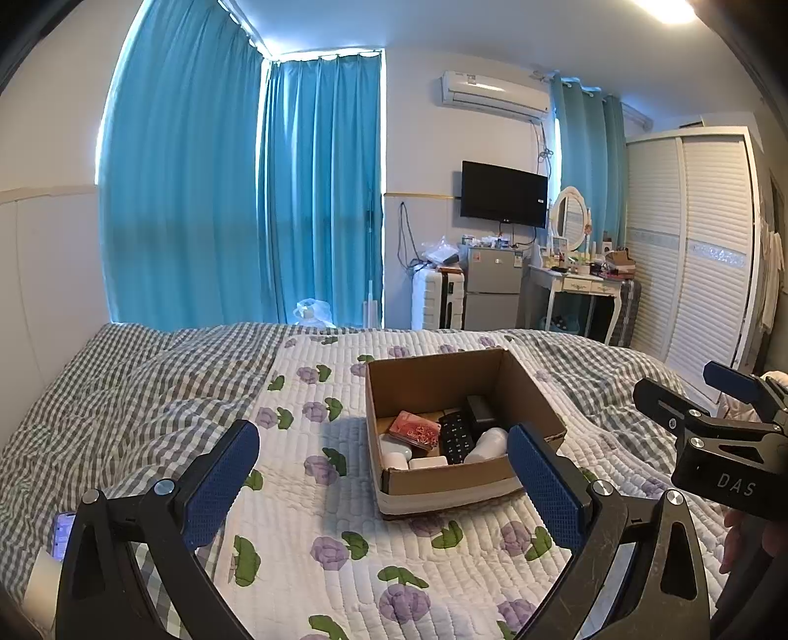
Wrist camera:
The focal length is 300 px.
Suppose the camera sits at the origin with axes x right, y down, z forward. Where, in millimeters, is the black remote?
[99, 145, 403]
Express the location of the red packet relative to the camera as a 3D vector in millimeters, with the axes being x right, y down, z forward.
[40, 132, 404]
